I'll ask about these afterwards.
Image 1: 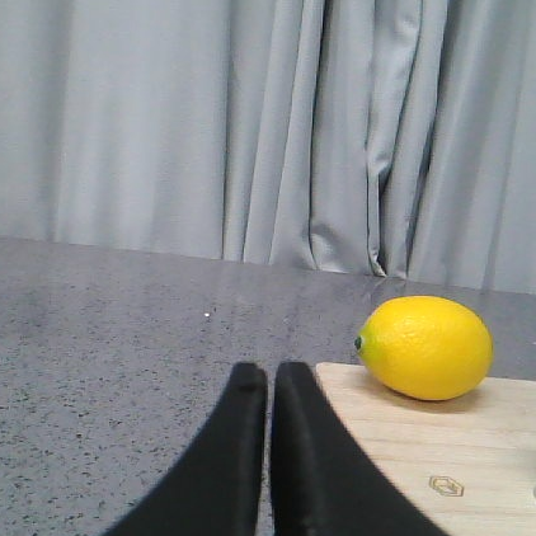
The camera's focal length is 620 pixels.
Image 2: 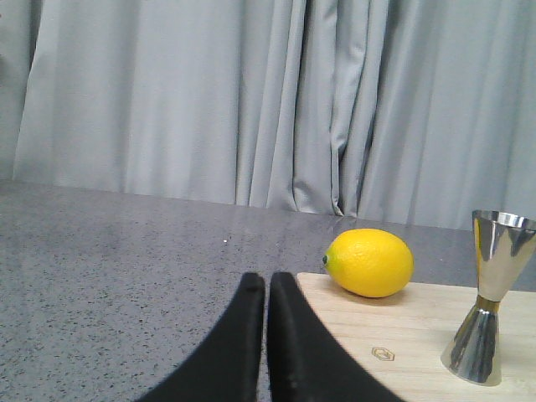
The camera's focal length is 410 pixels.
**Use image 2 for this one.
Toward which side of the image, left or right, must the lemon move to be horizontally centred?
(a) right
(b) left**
b

